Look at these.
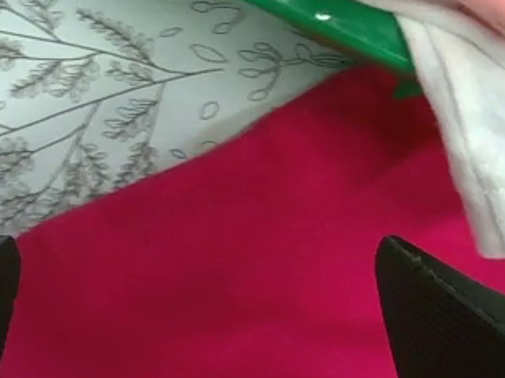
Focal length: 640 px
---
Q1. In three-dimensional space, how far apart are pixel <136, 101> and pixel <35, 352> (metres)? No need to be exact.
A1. 0.08

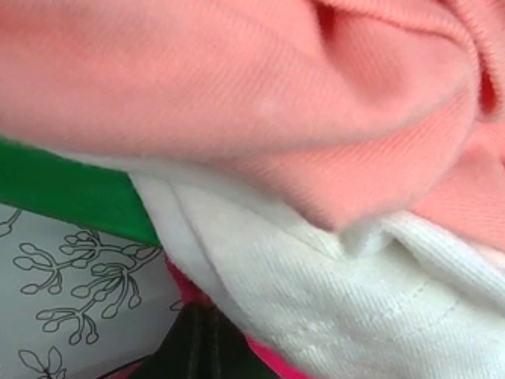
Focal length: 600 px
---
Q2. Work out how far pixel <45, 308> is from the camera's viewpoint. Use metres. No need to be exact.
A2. 0.14

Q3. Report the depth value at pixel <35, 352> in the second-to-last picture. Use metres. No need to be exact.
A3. 0.19

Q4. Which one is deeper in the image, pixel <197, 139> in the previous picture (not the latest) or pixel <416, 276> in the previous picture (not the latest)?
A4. pixel <197, 139> in the previous picture (not the latest)

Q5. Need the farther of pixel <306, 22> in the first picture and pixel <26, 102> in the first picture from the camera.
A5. pixel <26, 102> in the first picture

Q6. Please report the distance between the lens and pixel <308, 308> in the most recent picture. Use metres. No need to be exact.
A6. 0.09

